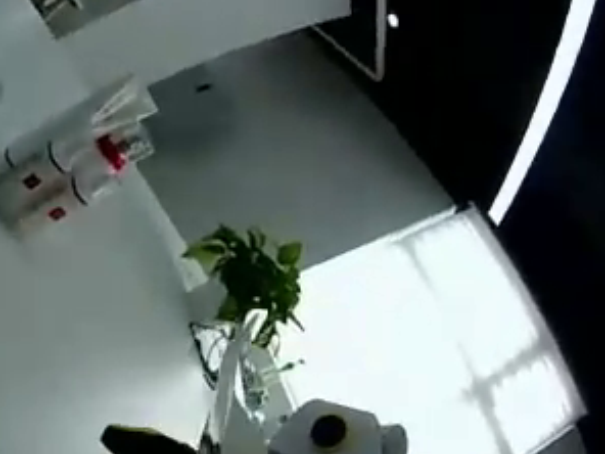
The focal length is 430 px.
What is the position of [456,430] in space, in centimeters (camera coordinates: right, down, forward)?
(100.5, 119.0, 234.5)

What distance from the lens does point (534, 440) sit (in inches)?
89.83

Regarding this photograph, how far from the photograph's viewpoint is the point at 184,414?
27.51 inches

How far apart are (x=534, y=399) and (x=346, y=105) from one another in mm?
2640

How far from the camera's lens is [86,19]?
7.473 ft

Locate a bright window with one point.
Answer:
[448, 371]

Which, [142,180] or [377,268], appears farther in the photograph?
[377,268]

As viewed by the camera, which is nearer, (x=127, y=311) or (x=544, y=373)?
(x=127, y=311)

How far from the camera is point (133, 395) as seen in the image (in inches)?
19.81

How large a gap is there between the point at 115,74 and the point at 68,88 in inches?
82.65

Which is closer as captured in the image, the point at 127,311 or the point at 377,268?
the point at 127,311

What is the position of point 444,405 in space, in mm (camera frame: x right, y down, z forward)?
(922, 1056, 2425)

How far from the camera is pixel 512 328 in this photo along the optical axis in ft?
8.73

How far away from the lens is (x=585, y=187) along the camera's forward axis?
222.8cm

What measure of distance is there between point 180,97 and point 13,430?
370.2 cm

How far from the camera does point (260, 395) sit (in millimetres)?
1201

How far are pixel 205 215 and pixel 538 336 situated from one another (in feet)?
8.24

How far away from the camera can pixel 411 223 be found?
3.02 meters
